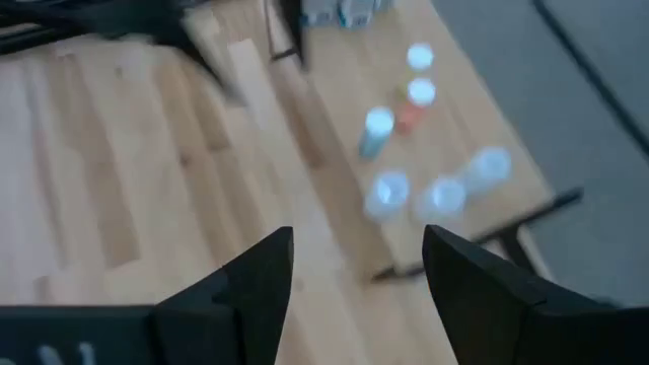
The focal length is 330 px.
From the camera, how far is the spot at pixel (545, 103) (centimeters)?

155.1 centimeters

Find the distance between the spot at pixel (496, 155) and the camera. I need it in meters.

0.308 meters

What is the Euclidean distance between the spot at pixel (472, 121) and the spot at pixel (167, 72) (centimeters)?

48.2 centimeters

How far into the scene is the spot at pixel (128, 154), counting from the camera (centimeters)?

50.1 centimeters

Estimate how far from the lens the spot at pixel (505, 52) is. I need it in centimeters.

163.4 centimeters

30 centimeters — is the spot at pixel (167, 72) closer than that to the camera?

no

